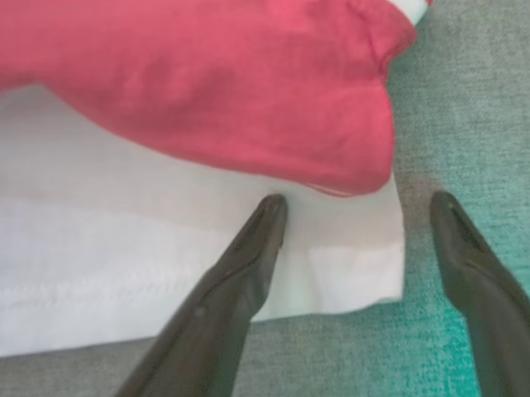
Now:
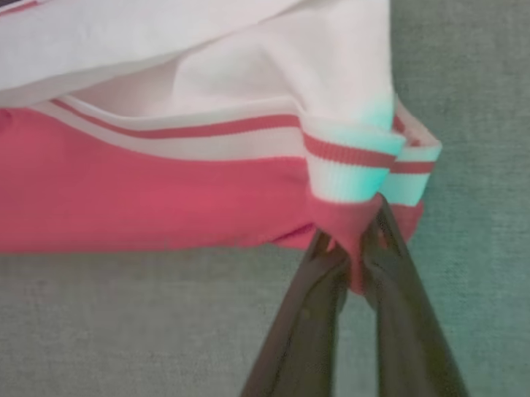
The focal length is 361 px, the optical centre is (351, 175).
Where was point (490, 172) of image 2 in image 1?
[521, 103]
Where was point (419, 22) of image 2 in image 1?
out of view
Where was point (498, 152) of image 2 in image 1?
[527, 79]
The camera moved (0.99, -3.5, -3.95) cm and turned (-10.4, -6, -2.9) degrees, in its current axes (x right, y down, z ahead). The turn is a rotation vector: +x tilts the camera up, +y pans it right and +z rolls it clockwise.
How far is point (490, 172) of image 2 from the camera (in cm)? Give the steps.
Same point in image 1: (521, 103)
Lens distortion: small
Without the rotation = (521, 103) rotated by (10.4, 6, 2.9) degrees = (587, 36)
Shift in y = 36 - 172 = -136 px
Pixels from centre = 36 - 175 = -139 px
Depth = (focal length * move down - pixels from centre * move ahead) / shift = (361 * (-3.5) - (-139) * (-3.95)) / (-136) = (-1263.5 - 549.05) / (-136) = -1812.55 / (-136) = 13.3 cm
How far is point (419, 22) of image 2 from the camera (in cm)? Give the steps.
Same point in image 1: out of view, so can't triangulate
Depth by eye: about 13.5 cm
